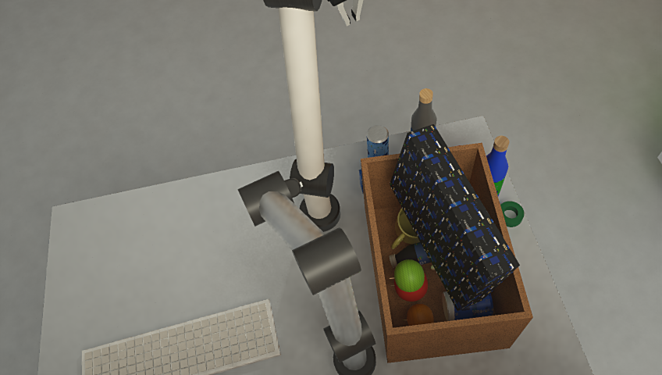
the keyboard at (191, 345) z distance from camera	47.4 inches
the spot at (320, 130) depth beyond the box at (450, 219)	5.6 inches
estimated 3D distance, the keyboard at (191, 345) to the box at (450, 219)	25.4 inches
the spot at (425, 194) range from camera	39.8 inches
the spot at (425, 293) distance from viewpoint	46.8 inches
deeper object, the can at (377, 141) vs the spot at (244, 37)	the spot at (244, 37)
the spot at (455, 333) distance from viewpoint	39.8 inches
